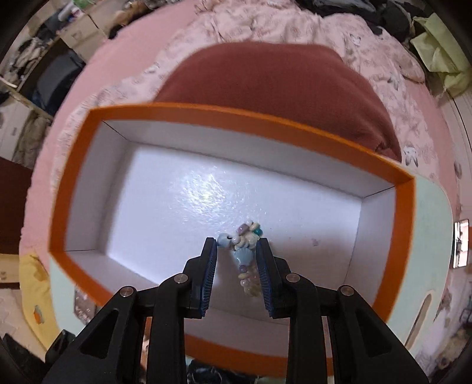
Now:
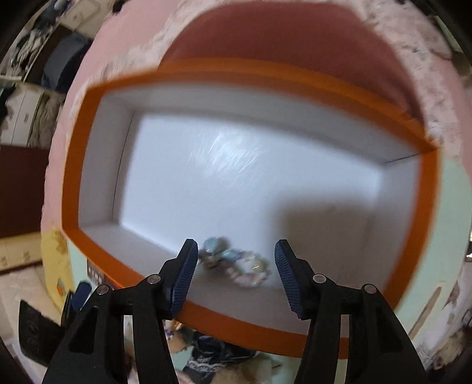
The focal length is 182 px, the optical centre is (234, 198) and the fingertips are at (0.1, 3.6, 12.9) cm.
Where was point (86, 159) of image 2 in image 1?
[78, 183]
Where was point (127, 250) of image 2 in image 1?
[117, 282]
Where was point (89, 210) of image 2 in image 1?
[78, 236]
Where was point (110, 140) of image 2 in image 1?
[103, 168]
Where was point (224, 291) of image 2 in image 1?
[220, 324]
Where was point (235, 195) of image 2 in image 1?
[226, 232]
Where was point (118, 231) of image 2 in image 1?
[105, 262]
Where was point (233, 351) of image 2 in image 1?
[232, 382]
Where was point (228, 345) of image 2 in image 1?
[227, 376]
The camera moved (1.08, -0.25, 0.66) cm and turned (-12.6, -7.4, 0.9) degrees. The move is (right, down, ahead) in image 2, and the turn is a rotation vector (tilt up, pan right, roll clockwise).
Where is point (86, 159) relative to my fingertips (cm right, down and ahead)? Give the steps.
Match in image 1: (78, 183)
Lens distortion: large, but it mostly cancels out here
Corrected for the turn = (78, 183) rotated by (12.6, 7.4, -0.9) degrees = (109, 147)
Shift in x = 109 - 86 = 23 px
Pixels from centre = 109 - 234 = -125 px
Depth = (focal length · move right - pixels from centre · move ahead) / shift = (182 · 1.08 - (-125) · 0.66) / 23 = (196.56 - (-82.5)) / 23 = 279.06 / 23 = 12.1 cm
Right of the camera ≈ -13.4 cm
Down from the camera ≈ -3.6 cm
From the fingertips = (right, down, depth) - fingertips = (-13.4, -3.6, 12.1) - (0.1, 3.6, 12.9) = (-13.5, -7.2, -0.8) cm
If I closed now, would that point be between the fingertips? no
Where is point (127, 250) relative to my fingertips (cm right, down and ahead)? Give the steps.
Match in image 1: (117, 282)
Lens distortion: too large to triangulate
Depth ≈ 12.9 cm
Right of the camera ≈ -8.9 cm
Down from the camera ≈ 4.3 cm
From the fingertips = (right, down, depth) - fingertips = (-8.9, 4.3, 12.9) - (0.1, 3.6, 12.9) = (-9.0, 0.7, 0.0) cm
If I closed now, would that point be between the fingertips? no
